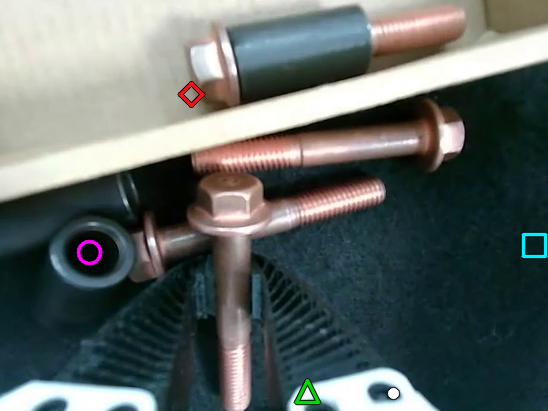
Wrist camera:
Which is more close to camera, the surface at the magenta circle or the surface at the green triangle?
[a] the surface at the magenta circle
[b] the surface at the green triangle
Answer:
[b]
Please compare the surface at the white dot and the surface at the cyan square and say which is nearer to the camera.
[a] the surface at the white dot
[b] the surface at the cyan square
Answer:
[a]
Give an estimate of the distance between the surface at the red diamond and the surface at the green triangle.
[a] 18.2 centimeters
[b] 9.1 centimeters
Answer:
[b]
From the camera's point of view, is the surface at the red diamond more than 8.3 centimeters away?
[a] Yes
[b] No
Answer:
[a]
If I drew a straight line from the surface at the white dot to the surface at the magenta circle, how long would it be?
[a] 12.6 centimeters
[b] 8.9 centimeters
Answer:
[b]
